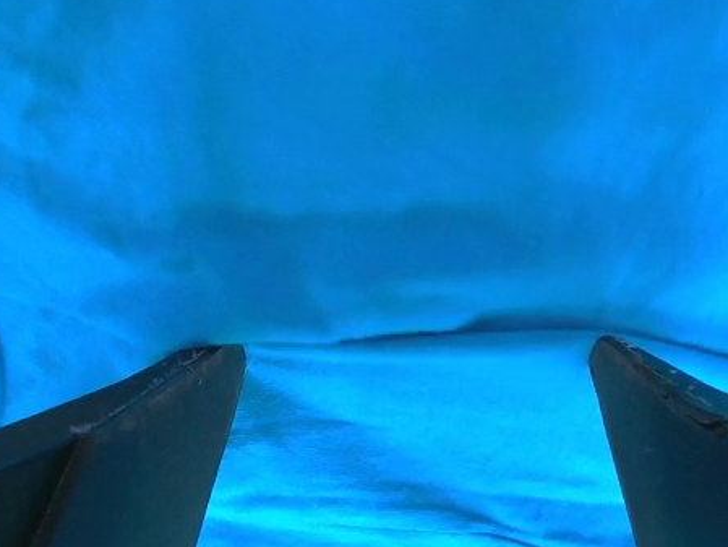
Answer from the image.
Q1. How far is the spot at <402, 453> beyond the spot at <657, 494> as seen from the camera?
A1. Approximately 6.3 centimeters

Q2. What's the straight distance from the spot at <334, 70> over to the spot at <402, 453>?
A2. Approximately 10.0 centimeters

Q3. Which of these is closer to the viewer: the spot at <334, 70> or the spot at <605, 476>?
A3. The spot at <334, 70>

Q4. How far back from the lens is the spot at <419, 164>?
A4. Approximately 13.1 centimeters

